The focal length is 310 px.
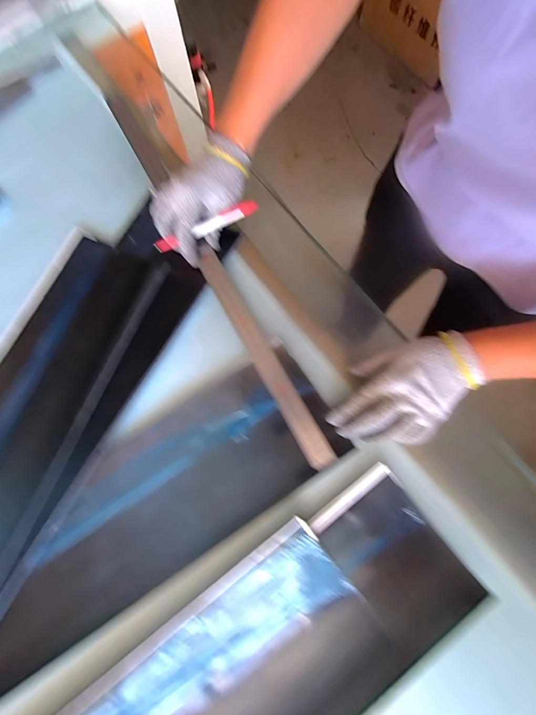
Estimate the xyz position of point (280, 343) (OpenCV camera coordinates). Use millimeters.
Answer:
(16, -18, 394)

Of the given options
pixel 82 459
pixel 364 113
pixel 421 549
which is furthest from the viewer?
pixel 364 113

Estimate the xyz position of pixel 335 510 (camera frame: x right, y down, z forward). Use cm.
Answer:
(7.5, 16.9, 34.1)

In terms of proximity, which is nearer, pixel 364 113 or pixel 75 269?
pixel 75 269

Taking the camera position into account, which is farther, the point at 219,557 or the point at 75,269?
the point at 75,269

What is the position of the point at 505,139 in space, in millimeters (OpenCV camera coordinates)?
(172, -157, 222)

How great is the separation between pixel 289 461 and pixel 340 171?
1.844m

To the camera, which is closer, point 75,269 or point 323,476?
point 323,476

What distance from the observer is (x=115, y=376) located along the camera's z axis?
374 mm

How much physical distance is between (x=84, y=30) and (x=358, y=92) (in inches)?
56.06

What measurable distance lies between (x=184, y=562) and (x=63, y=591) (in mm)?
136

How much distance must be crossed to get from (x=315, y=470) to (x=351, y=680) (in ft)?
0.656

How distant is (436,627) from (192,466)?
0.289 m

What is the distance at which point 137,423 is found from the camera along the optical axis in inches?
14.46

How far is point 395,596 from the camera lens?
30.3cm

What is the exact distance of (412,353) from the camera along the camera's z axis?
34.7cm

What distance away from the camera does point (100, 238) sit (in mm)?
440

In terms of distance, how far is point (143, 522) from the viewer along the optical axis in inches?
13.77

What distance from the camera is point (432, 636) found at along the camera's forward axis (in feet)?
0.972

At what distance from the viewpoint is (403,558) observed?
32.0 centimetres

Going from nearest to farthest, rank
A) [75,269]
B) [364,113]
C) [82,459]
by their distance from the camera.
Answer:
1. [82,459]
2. [75,269]
3. [364,113]

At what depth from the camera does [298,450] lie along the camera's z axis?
14.14 inches

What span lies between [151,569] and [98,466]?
128 millimetres
